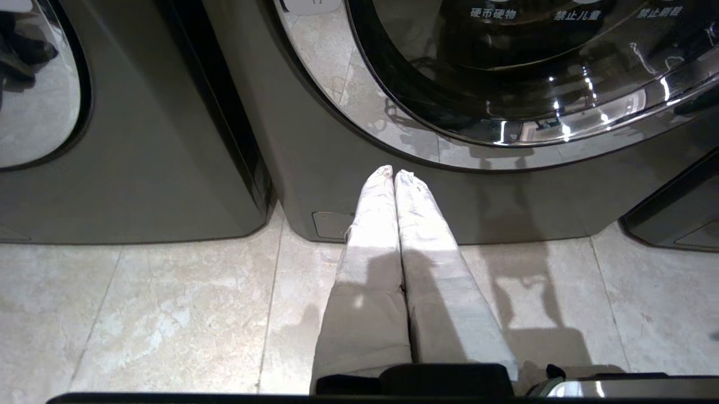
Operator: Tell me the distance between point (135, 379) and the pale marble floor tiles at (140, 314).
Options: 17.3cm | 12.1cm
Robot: 12.1cm
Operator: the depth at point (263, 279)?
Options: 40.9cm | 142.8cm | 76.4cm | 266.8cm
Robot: 76.4cm
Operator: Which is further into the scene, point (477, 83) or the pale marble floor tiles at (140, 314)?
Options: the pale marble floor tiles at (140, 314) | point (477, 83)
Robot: the pale marble floor tiles at (140, 314)
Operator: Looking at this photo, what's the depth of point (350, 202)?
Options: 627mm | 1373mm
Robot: 627mm
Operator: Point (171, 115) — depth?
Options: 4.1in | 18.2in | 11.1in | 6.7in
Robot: 18.2in
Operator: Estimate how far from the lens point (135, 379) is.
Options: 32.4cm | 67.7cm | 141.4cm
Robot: 67.7cm
